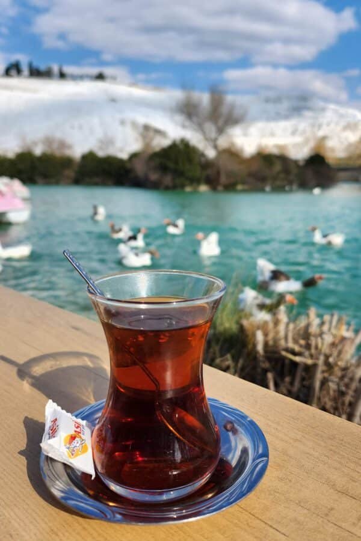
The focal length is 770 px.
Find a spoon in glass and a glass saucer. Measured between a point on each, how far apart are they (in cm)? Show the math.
Spoon in glass: pixel (162, 409), depth ~ 32.0 cm
Glass saucer: pixel (192, 507), depth ~ 30.3 cm
Offset in the image plane ~ 3.7 cm
Depth offset = 32.0 - 30.3 = 1.7 cm
Total distance = sqrt(offset in the image plane**2 + depth offset**2) = sqrt(3.7**2 + 1.7**2) = 4.1 cm
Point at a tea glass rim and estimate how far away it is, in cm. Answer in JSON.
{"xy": [160, 303], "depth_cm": 29.7}
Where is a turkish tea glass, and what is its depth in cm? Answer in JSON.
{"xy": [157, 383], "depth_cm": 31.8}
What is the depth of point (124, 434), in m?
0.323
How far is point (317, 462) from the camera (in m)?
0.340
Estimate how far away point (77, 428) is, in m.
0.342
